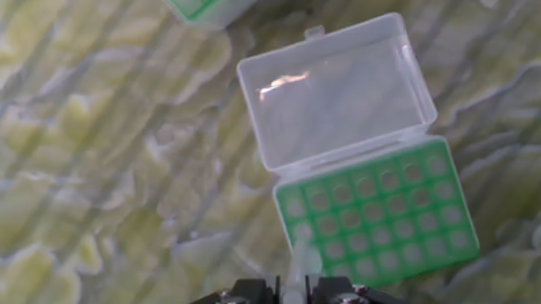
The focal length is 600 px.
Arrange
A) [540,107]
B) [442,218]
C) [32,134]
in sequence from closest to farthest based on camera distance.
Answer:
[442,218] → [540,107] → [32,134]

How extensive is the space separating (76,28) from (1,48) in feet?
0.225

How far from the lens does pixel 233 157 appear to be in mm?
541

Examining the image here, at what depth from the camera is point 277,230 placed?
0.547 meters

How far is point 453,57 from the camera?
517mm

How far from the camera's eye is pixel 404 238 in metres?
0.405

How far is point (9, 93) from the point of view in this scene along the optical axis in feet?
1.794

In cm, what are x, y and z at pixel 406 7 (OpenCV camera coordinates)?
(12.0, -12.7, 51.4)

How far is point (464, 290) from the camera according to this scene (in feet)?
1.778

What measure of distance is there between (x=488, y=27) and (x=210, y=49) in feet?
0.806

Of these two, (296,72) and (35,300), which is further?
(35,300)

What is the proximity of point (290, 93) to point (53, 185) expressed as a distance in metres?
0.230

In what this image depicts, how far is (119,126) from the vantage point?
54.4cm

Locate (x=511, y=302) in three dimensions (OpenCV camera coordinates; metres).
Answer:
(0.218, 0.136, 0.541)

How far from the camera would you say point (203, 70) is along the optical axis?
0.533 meters

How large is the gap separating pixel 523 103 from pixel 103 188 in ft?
1.255

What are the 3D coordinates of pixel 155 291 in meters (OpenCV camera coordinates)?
(-0.105, 0.127, 0.561)

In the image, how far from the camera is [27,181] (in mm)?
556

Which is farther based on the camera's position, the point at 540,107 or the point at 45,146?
the point at 45,146

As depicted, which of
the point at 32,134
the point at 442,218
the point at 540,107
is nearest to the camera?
the point at 442,218

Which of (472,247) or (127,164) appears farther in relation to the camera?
(127,164)

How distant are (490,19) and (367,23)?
15.0cm

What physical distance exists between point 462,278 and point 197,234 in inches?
9.57
